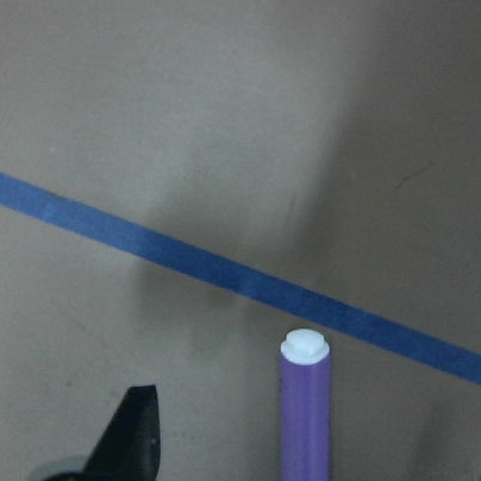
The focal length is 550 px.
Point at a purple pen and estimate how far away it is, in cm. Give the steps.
Location: (305, 350)
Opposite edges: (281, 404), (329, 404)
Size in pixels = 329 - 281 = 48 px
Real size: about 1.6 cm
Distance from the camera = focal length * real size / size in pixels = 550 * 1.6 / 48 = 18.3 cm
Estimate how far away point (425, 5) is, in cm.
16.0
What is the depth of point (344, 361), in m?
0.18
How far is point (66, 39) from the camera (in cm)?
16.4
